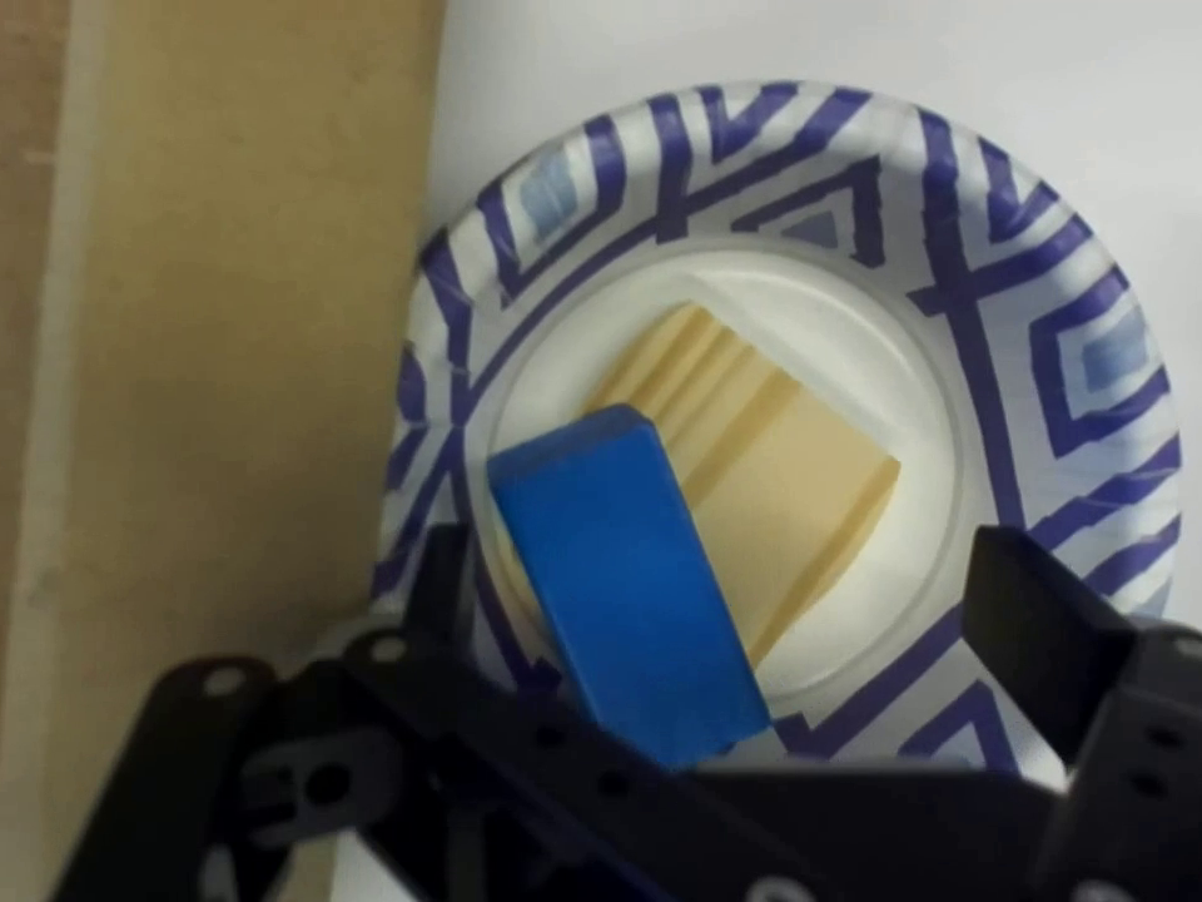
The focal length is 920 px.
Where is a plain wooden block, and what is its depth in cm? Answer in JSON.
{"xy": [793, 456], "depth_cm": 19.4}
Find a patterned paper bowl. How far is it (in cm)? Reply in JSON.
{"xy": [1094, 346], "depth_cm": 16.2}
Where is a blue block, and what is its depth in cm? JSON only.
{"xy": [627, 575], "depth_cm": 16.5}
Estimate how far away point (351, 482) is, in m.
0.134
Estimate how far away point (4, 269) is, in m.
0.119
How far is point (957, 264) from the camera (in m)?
0.169
